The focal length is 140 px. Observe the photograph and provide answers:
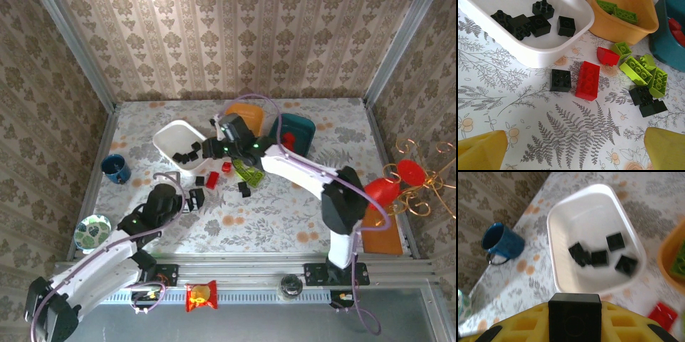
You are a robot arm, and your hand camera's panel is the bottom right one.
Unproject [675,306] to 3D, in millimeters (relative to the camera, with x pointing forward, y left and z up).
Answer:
(221, -166, -81)

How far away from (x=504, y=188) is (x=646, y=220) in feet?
1.601

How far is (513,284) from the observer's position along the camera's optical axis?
395 mm

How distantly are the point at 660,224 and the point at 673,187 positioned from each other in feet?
0.312

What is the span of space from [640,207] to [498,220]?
489mm

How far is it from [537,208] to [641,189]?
32.4 cm

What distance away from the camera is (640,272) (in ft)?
0.665

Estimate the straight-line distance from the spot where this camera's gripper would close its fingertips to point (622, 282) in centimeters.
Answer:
19.9

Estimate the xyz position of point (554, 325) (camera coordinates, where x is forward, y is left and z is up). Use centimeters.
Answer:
(7.2, 0.9, -3.6)

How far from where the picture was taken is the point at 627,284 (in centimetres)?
20.5

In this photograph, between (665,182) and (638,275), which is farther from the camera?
(665,182)

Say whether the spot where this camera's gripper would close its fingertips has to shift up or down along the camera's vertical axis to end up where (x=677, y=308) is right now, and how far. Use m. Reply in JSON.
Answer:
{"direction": "down", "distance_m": 0.047}

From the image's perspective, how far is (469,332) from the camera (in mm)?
398

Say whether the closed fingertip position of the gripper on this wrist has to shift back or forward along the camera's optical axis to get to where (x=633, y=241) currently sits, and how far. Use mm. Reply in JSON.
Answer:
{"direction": "forward", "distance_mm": 146}

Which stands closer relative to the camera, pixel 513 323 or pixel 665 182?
pixel 513 323

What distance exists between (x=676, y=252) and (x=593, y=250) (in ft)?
0.511

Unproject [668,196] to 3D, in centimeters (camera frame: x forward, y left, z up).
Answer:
(29.5, -20.6, 12.9)

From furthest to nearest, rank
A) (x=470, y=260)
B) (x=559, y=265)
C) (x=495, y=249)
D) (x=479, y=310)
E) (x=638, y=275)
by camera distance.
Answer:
(x=470, y=260) > (x=479, y=310) > (x=495, y=249) > (x=559, y=265) > (x=638, y=275)

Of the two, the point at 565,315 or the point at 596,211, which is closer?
the point at 565,315

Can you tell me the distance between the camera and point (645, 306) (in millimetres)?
239

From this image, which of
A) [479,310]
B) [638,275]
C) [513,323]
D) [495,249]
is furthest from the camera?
[479,310]

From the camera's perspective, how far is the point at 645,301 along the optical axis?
0.242 metres

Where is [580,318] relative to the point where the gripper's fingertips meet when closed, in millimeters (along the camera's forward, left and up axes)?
(-23, -3, 4)

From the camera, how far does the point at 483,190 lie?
1.497ft

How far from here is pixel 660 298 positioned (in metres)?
0.235

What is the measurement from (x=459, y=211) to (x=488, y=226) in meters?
0.095

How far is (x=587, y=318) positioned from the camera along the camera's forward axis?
70 mm
